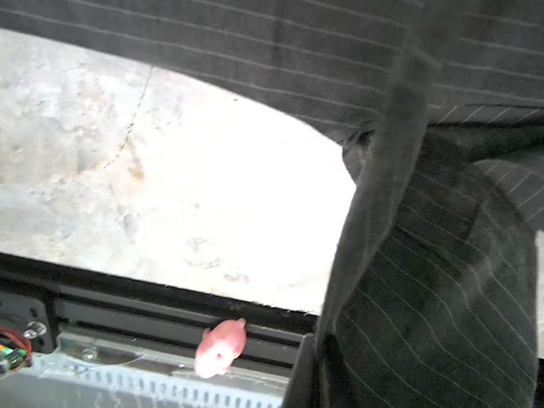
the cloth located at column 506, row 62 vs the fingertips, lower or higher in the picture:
higher
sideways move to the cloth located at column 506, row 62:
11.0 centimetres right
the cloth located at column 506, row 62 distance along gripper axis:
11.6 centimetres
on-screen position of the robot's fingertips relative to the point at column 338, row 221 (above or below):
below
